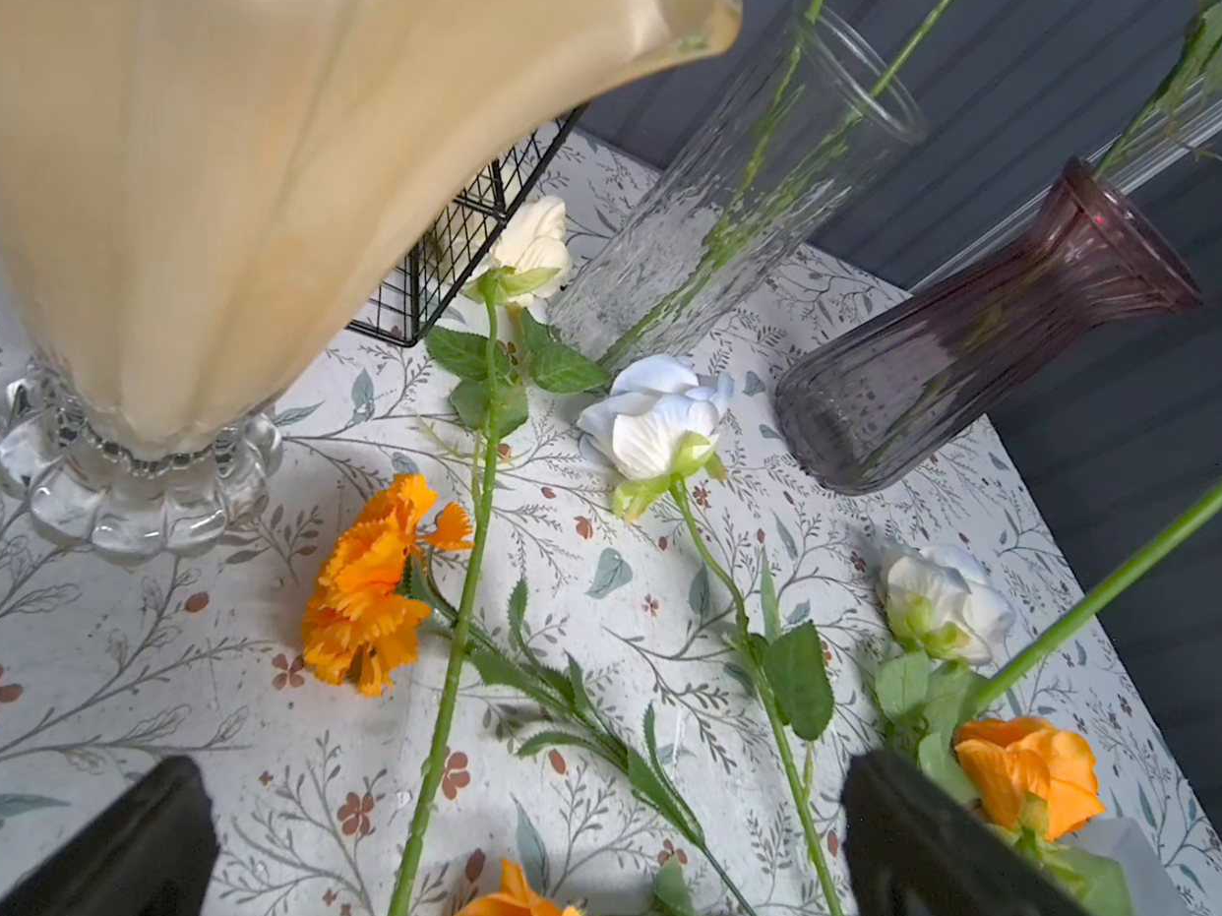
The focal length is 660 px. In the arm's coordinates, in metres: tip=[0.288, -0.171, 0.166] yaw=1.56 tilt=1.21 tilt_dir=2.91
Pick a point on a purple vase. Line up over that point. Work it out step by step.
Purple vase: pixel (880, 396)
Where the gripper would land: (271, 889)
Offset right in the image ≈ 0.318 m
Offset up in the image ≈ 0.258 m
Image right, in the arm's axes = (cos(yaw), sin(yaw)) = (cos(1.56), sin(1.56)) = (0.011, 1.000)
Image up, in the arm's axes = (-sin(yaw), cos(yaw)) = (-1.000, 0.011)
Move = offset right * image right + offset up * image up = 0.318 * (0.011, 1.000) + 0.258 * (-1.000, 0.011) = (-0.255, 0.321) m
Target = tip + move = (0.288, -0.171) + (-0.255, 0.321) = (0.033, 0.150) m
Distance to move = sqrt((-0.255)^2 + 0.321^2) = 0.410 m
Already lined up (within 0.02 m)? 0.410 >= 0.02, so no
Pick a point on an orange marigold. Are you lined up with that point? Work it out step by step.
Orange marigold: pixel (361, 622)
Where the gripper would land: (271, 889)
Offset right in the image ≈ 0.005 m
Offset up in the image ≈ 0.066 m
Image right, in the arm's axes = (cos(yaw), sin(yaw)) = (cos(1.56), sin(1.56)) = (0.011, 1.000)
Image up, in the arm's axes = (-sin(yaw), cos(yaw)) = (-1.000, 0.011)
Move = offset right * image right + offset up * image up = 0.005 * (0.011, 1.000) + 0.066 * (-1.000, 0.011) = (-0.066, 0.006) m
Target = tip + move = (0.288, -0.171) + (-0.066, 0.006) = (0.222, -0.165) m
Distance to move = sqrt((-0.066)^2 + 0.006^2) = 0.066 m
Lined up (within 0.02 m)? 0.066 >= 0.02, so no
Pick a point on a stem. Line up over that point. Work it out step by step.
Stem: pixel (486, 491)
Where the gripper would land: (271, 889)
Offset right in the image ≈ 0.053 m
Offset up in the image ≈ 0.132 m
Image right, in the arm's axes = (cos(yaw), sin(yaw)) = (cos(1.56), sin(1.56)) = (0.011, 1.000)
Image up, in the arm's axes = (-sin(yaw), cos(yaw)) = (-1.000, 0.011)
Move = offset right * image right + offset up * image up = 0.053 * (0.011, 1.000) + 0.132 * (-1.000, 0.011) = (-0.131, 0.054) m
Target = tip + move = (0.288, -0.171) + (-0.131, 0.054) = (0.157, -0.117) m
Distance to move = sqrt((-0.131)^2 + 0.054^2) = 0.142 m
Already lined up (within 0.02 m)? 0.142 >= 0.02, so no
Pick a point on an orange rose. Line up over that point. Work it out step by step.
Orange rose: pixel (1024, 758)
Where the gripper would land: (271, 889)
Offset right in the image ≈ 0.378 m
Offset up in the image ≈ 0.067 m
Image right, in the arm's axes = (cos(yaw), sin(yaw)) = (cos(1.56), sin(1.56)) = (0.011, 1.000)
Image up, in the arm's axes = (-sin(yaw), cos(yaw)) = (-1.000, 0.011)
Move = offset right * image right + offset up * image up = 0.378 * (0.011, 1.000) + 0.067 * (-1.000, 0.011) = (-0.063, 0.379) m
Target = tip + move = (0.288, -0.171) + (-0.063, 0.379) = (0.225, 0.208) m
Distance to move = sqrt((-0.063)^2 + 0.379^2) = 0.384 m
Already lined up (within 0.02 m)? 0.384 >= 0.02, so no
